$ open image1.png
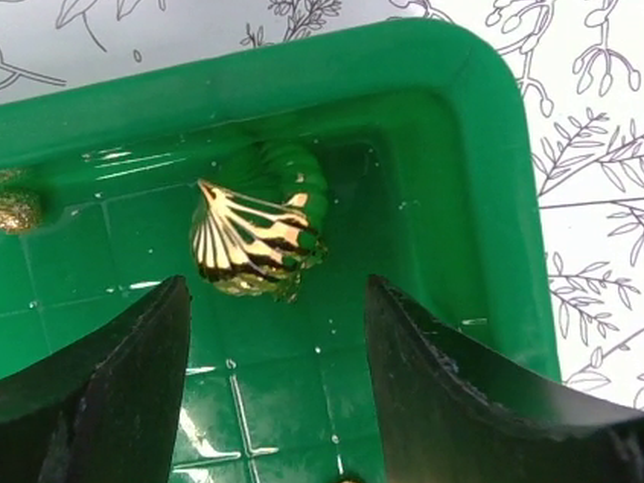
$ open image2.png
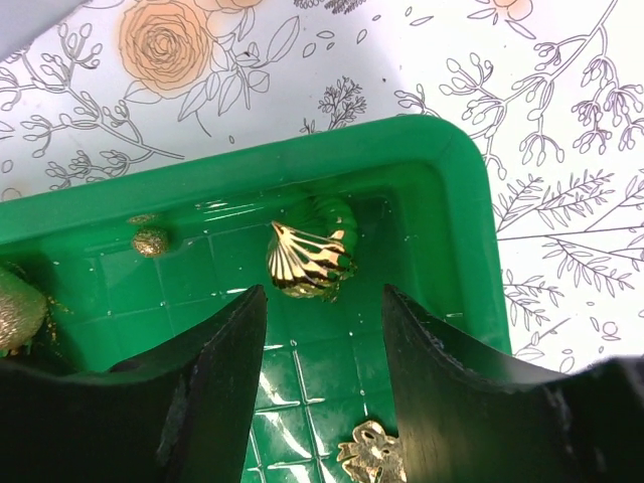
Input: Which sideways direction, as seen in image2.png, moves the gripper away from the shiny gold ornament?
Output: right
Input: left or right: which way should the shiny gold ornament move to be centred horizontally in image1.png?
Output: right
